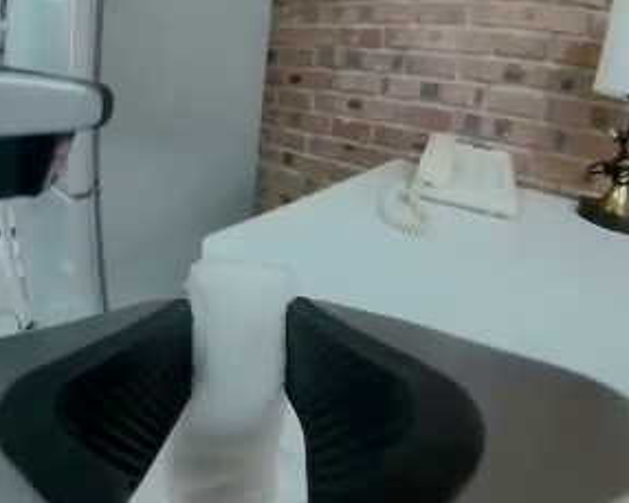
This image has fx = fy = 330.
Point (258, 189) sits 106.0 cm from the camera.
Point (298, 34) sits 79.0 cm from the camera.
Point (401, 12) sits 64.8 cm from the camera.
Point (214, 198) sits 81.7 cm from the camera.
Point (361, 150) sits 83.8 cm from the camera.
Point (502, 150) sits 67.5 cm from the camera.
